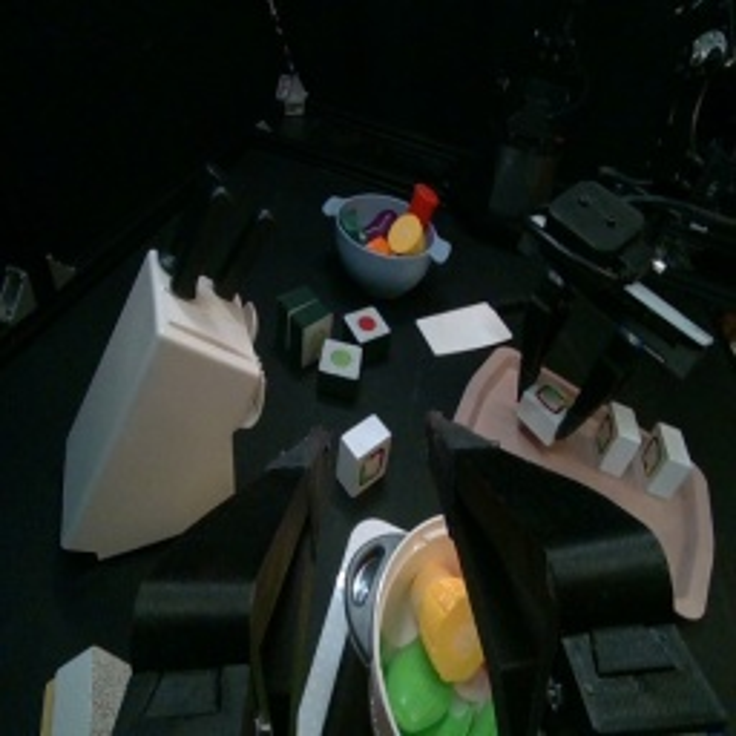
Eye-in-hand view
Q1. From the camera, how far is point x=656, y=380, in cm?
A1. 55.1 cm, roughly.

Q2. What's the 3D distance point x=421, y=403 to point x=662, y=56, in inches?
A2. Roughly 25.2 in in a straight line.

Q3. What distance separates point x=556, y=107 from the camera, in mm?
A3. 662 mm.

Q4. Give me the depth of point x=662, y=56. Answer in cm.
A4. That's 72.1 cm.

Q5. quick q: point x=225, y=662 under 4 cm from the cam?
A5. No.

